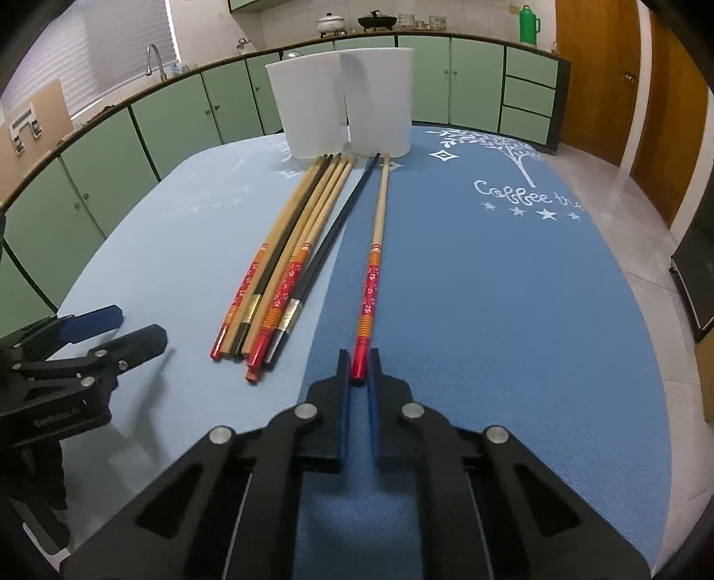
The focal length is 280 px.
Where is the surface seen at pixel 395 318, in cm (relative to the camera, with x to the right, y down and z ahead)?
(1.9, 1.4, 14.2)

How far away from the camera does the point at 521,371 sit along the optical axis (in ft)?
0.372

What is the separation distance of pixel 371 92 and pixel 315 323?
221 mm

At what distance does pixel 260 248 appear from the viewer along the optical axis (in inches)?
7.27

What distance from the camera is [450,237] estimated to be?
17.8cm

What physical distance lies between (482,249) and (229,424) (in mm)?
182

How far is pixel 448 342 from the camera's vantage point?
0.129 m

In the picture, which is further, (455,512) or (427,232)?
(427,232)

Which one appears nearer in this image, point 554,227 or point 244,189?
point 554,227

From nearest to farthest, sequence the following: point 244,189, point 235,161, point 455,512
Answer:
point 455,512 → point 244,189 → point 235,161

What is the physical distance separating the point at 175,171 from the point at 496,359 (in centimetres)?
51.0

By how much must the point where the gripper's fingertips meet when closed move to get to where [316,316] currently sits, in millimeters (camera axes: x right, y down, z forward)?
(-24, -23, 19)

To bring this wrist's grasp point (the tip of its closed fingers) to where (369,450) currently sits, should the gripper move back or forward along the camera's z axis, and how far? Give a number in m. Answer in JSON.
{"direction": "back", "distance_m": 0.029}

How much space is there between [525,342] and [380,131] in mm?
237

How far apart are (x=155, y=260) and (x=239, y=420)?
0.182 metres

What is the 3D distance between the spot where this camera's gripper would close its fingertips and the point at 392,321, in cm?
2.9

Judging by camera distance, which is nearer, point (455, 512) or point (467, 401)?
point (455, 512)

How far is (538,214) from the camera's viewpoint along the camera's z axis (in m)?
0.189

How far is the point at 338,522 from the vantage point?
8.0cm

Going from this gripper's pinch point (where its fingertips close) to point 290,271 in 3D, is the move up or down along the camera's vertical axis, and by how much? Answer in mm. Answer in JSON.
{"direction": "up", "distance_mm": 49}

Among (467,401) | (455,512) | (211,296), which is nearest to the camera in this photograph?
(455,512)

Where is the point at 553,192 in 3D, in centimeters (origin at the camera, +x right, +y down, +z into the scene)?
(19.7, -10.0, 21.1)

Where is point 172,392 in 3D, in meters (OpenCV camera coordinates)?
(-0.106, 0.058, 0.122)

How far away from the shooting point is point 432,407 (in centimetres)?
11.0

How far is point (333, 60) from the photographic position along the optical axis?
187 millimetres

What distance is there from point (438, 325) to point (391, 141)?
211 millimetres

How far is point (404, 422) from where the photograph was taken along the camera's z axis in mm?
74
